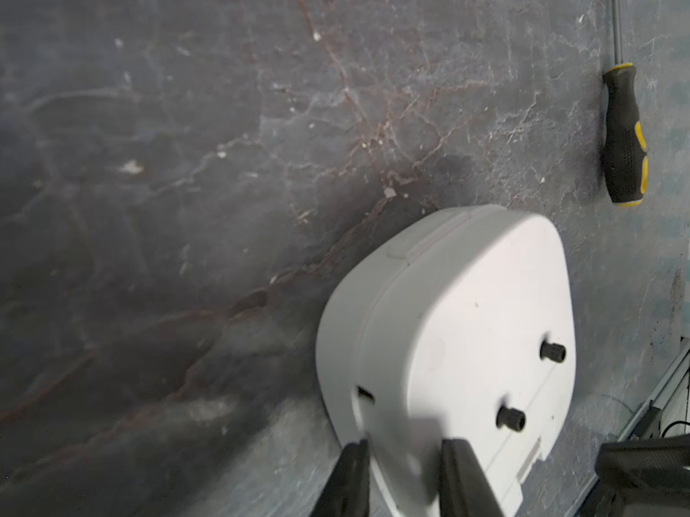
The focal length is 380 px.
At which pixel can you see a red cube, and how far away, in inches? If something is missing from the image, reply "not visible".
not visible
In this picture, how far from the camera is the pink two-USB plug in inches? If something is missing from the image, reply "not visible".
not visible
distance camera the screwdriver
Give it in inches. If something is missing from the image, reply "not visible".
roughly 8.5 inches
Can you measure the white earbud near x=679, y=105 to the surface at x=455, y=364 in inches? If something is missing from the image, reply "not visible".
not visible
